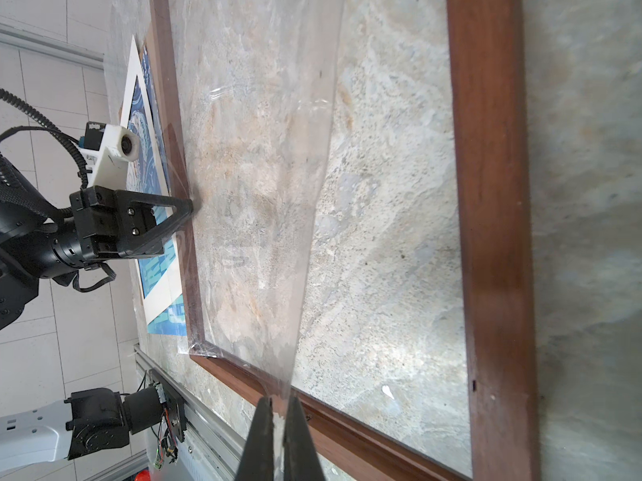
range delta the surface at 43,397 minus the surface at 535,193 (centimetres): 43.8
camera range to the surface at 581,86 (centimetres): 9.9
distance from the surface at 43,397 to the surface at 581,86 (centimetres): 96.5
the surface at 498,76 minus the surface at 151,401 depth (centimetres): -32.5
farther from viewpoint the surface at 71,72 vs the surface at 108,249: surface at 71,72
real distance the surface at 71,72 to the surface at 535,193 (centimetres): 100.5
